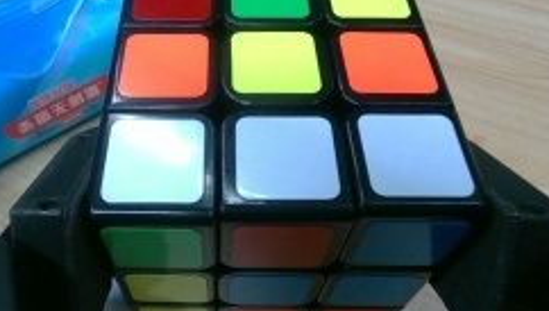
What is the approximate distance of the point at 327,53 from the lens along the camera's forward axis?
0.281ft

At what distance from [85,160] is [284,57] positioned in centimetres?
3.8

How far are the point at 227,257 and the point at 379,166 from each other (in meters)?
0.028

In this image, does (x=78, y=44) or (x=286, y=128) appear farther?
(x=78, y=44)

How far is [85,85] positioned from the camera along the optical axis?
249 millimetres

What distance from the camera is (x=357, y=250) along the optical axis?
3.16 inches

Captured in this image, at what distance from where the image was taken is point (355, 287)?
92 millimetres

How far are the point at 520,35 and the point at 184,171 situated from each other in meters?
0.275

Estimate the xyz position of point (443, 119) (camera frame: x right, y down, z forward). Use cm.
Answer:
(2.6, -0.6, 8.1)

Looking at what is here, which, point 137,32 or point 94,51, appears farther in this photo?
point 94,51

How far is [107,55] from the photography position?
0.248 m

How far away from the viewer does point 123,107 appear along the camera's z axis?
76 millimetres

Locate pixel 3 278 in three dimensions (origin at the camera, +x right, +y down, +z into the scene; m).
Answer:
(-0.032, 0.015, 0.056)

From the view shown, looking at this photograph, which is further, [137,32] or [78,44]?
[78,44]

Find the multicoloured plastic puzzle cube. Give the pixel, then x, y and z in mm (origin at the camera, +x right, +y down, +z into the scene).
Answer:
(277, 123), at (0, -5, 78)

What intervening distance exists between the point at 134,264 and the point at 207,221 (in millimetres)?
19

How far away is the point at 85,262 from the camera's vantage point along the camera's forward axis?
70 millimetres

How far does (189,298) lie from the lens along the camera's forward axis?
0.092 meters
